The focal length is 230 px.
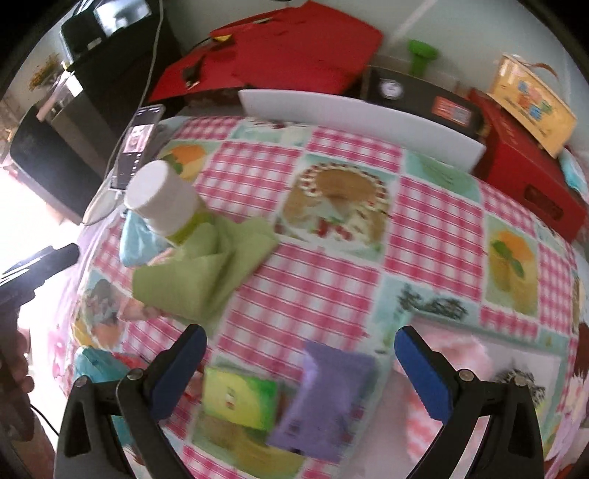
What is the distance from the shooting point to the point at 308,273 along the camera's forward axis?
0.212 meters

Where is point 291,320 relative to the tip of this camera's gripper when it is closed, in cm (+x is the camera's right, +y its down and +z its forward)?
(-0.7, 1.8, 6.9)

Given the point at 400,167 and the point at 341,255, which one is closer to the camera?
the point at 341,255

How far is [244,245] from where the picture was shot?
0.223 metres

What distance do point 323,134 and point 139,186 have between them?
0.766 ft

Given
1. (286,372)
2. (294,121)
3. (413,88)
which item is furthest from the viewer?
(294,121)

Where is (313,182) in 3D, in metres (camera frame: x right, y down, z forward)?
(0.017, -0.088, 0.246)

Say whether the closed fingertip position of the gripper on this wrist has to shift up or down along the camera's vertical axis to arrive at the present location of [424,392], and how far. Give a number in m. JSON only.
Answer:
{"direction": "down", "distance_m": 0.017}

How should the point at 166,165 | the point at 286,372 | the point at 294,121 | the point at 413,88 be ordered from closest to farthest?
1. the point at 166,165
2. the point at 286,372
3. the point at 413,88
4. the point at 294,121

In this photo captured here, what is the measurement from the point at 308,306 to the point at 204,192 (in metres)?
0.189

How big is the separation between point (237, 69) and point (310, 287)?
37.5 centimetres

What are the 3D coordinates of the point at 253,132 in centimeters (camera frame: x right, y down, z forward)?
(-6.5, -18.5, 28.6)

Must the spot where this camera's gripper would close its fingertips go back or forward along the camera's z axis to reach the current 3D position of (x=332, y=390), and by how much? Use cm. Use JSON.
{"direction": "forward", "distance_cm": 2.6}

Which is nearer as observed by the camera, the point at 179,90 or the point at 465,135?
the point at 465,135

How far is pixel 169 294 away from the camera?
0.577ft

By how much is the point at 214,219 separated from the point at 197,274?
0.068m

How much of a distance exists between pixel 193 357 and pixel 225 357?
0.111 meters

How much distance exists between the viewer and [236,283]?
21.5 cm

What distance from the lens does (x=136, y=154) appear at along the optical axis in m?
0.274

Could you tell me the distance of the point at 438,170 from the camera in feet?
0.780

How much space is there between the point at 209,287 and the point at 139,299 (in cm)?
6.8

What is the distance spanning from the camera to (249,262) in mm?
216

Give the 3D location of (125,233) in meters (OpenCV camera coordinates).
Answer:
(-0.217, -0.034, 0.223)

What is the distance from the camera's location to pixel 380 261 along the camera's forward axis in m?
0.208

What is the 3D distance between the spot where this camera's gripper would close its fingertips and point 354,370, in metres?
0.076

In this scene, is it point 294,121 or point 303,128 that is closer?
point 303,128

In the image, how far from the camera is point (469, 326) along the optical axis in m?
0.168
